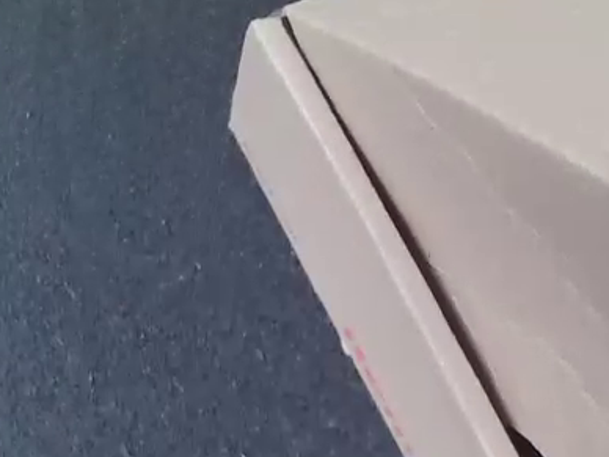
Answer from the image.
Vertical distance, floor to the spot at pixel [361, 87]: 10.3 cm.
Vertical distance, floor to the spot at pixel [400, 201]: 9.4 cm.
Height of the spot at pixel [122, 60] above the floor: 0.0 cm.
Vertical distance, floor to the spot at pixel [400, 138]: 10.7 cm.
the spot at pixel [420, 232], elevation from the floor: 9.4 cm.
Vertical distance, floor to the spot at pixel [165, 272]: 0.0 cm.
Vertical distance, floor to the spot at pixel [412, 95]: 11.8 cm.
